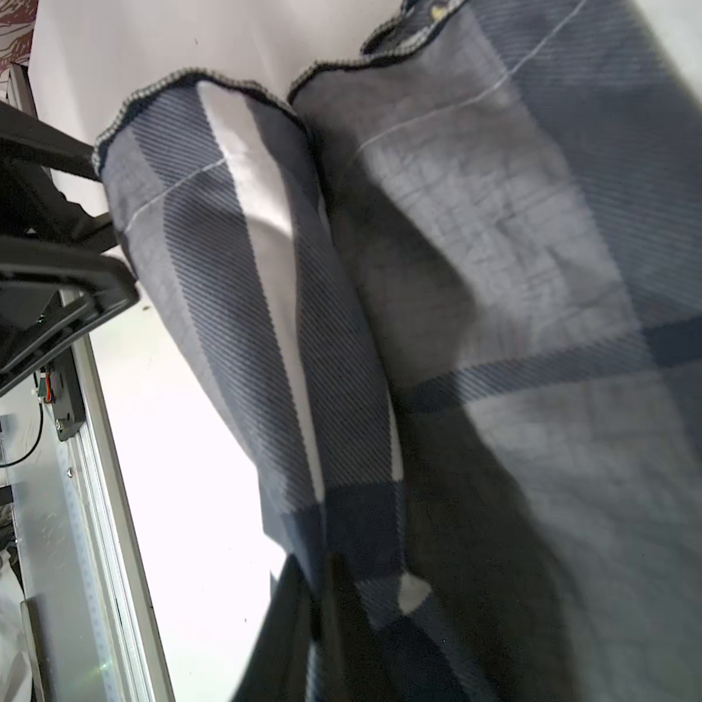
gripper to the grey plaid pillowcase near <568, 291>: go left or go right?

Right

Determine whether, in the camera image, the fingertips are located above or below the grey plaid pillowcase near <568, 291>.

Below

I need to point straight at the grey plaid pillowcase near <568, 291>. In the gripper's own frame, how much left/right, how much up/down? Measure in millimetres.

Right 53 mm, up 61 mm

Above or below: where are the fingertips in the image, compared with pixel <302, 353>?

Below

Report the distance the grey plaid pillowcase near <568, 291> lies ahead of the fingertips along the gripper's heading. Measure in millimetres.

Approx. 16 mm

